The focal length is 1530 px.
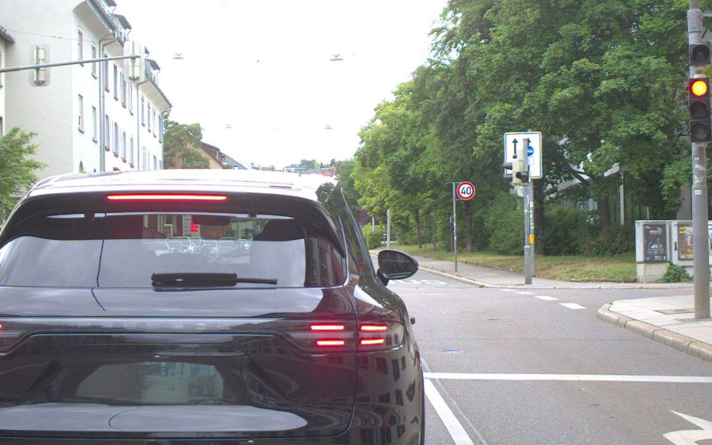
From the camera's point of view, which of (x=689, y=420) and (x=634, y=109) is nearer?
(x=689, y=420)

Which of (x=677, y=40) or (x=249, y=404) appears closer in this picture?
(x=249, y=404)

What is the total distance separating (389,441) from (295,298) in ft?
1.99

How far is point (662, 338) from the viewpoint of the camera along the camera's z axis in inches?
729

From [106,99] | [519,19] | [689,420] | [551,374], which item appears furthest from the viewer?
[106,99]

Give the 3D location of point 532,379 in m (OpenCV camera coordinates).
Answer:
(1.61, 1.42, 14.03)

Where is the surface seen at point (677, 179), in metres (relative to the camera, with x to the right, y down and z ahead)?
(9.11, -1.22, 43.59)

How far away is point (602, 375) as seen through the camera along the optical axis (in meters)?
14.5

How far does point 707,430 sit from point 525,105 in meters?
33.3

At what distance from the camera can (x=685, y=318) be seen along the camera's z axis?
1988 cm

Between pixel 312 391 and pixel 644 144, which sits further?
pixel 644 144

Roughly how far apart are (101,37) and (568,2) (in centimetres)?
3554

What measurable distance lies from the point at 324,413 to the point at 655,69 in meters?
36.3

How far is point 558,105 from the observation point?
4266 cm

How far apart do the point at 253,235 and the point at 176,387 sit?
583mm

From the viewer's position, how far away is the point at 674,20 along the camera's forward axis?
136 ft

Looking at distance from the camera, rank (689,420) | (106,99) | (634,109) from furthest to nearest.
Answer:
(106,99) > (634,109) > (689,420)

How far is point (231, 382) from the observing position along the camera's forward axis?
208 inches

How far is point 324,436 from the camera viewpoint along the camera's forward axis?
17.4ft

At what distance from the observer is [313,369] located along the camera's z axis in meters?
5.33

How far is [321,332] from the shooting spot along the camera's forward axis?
5.34 m

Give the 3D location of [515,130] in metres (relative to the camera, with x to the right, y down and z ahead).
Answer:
(4.54, -2.59, 43.70)

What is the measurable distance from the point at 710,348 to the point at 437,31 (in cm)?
4773
